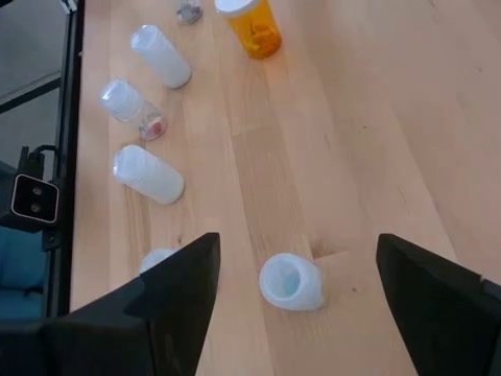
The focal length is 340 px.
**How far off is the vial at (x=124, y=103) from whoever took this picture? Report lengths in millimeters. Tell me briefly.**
The vial at (x=124, y=103) is at a depth of 304 mm.

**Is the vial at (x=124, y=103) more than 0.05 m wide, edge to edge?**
no

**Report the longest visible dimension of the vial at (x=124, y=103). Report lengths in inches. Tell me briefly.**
The overall length of the vial at (x=124, y=103) works out to 2.6 in.

